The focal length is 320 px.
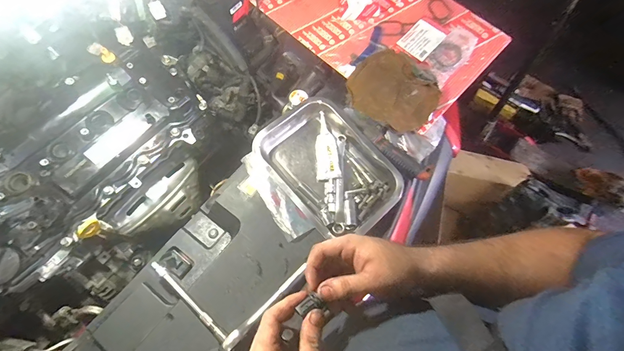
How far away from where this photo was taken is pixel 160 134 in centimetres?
63.0

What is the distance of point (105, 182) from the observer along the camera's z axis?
58.5 cm

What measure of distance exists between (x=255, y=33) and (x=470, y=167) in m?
1.029

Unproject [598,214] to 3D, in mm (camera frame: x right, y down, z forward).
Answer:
(1324, 180, 1495)

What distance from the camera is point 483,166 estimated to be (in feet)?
4.597

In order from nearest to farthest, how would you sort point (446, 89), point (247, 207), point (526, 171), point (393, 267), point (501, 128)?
point (393, 267)
point (247, 207)
point (446, 89)
point (526, 171)
point (501, 128)

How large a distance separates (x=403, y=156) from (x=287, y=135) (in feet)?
0.761

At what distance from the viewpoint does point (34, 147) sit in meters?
0.579

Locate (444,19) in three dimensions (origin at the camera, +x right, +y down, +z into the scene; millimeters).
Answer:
(300, -351, 729)

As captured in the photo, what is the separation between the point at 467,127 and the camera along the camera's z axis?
5.211ft

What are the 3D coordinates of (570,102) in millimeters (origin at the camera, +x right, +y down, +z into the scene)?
(1548, -434, 1935)

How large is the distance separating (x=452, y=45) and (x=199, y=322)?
72.3cm

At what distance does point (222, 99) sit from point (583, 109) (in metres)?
2.126

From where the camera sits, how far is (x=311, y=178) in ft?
2.018

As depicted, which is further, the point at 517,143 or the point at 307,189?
the point at 517,143

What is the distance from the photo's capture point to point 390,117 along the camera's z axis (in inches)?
25.74

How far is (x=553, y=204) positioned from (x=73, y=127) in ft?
4.881

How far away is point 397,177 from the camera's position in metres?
0.608

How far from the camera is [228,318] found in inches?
20.04

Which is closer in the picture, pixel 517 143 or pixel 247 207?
pixel 247 207

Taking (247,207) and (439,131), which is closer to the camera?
(247,207)

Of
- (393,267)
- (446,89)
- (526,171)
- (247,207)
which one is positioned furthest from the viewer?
(526,171)
